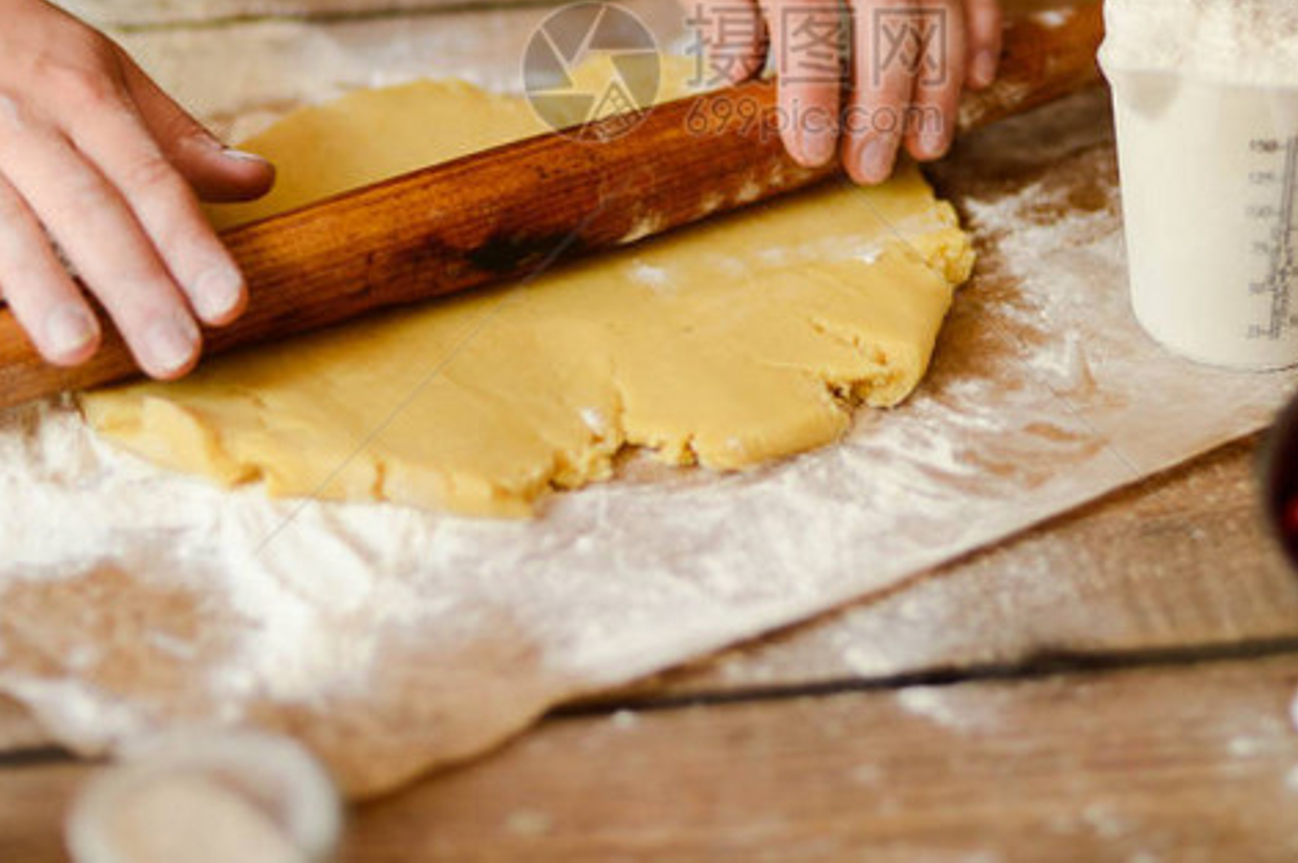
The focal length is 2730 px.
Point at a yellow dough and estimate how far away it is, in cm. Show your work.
Location: (559, 336)
Edges: (81, 402), (963, 278)
Size in the image = √((963 - 81)² + (402 - 278)²) = 891 px
Real size ≈ 27.5 cm
Depth = focal length × real size / size in the image = 2730 × 27.5 / 891 = 84.3 cm
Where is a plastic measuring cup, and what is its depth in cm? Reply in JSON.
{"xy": [1258, 152], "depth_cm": 79.3}
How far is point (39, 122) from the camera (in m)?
0.82
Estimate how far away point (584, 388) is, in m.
0.83
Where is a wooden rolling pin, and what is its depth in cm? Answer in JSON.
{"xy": [460, 226], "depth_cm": 85.3}
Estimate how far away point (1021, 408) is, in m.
0.83
